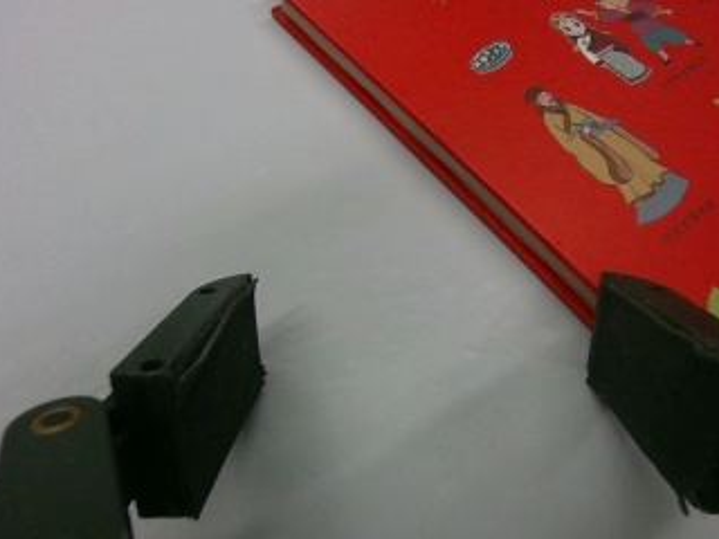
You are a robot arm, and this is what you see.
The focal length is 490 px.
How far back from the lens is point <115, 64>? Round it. 15 centimeters
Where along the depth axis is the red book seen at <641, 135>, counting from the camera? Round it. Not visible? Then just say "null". 12 centimeters
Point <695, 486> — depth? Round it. 7 centimeters
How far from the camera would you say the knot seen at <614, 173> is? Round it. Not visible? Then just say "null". null
